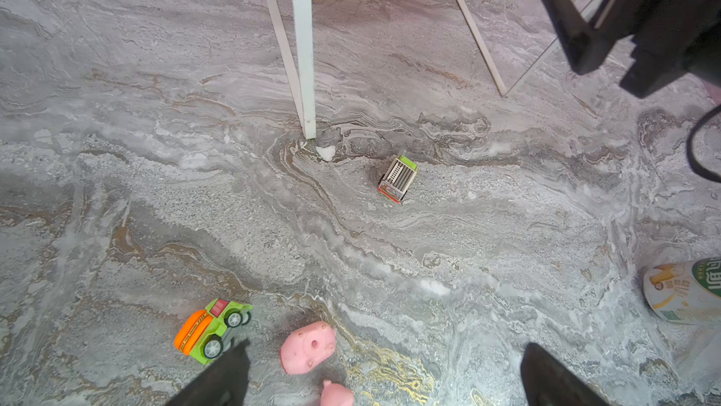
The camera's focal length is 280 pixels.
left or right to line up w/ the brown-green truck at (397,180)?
Right.

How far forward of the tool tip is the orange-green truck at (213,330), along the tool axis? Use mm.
89 mm.

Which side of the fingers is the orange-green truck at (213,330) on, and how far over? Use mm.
133 mm to the left.

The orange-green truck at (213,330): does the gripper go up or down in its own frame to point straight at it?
Down.

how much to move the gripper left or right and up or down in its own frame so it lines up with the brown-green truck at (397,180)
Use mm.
13 mm to the right, then 24 mm down.

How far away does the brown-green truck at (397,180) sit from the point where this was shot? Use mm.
283 mm.

